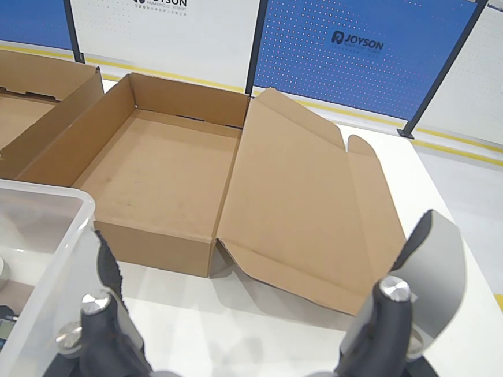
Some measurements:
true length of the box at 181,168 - 483 mm
